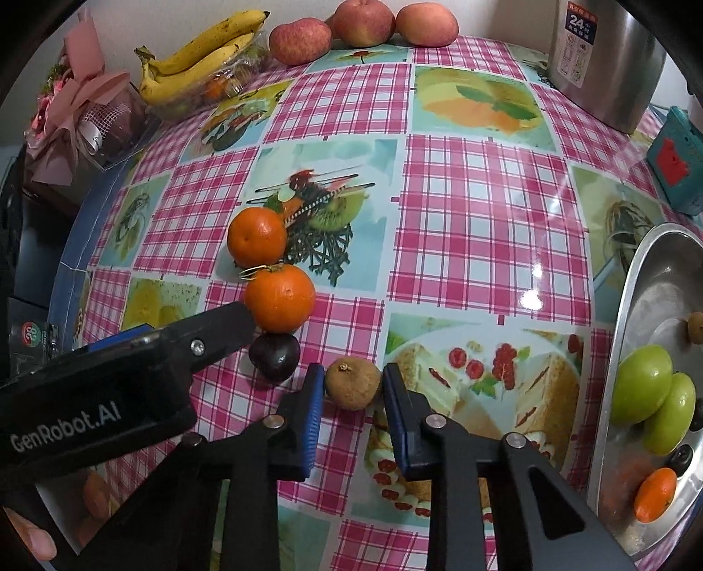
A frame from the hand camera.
How far is the spot at pixel (508, 115) from me, looking through this camera (mm)? No need to be exact. 146
How far does the camera sit from the spot at pixel (211, 89) (mm)? No need to be exact. 230
What's the spatial distance between the spot at pixel (211, 89) and the spot at pixel (508, 115) (mm)? No need to be exact. 338
depth from camera for the spot at pixel (346, 139)
Report lengths in mm. No need to be exact. 172
The spot at pixel (480, 468) and the spot at pixel (553, 322): distance (mm)? No need to be exact. 93
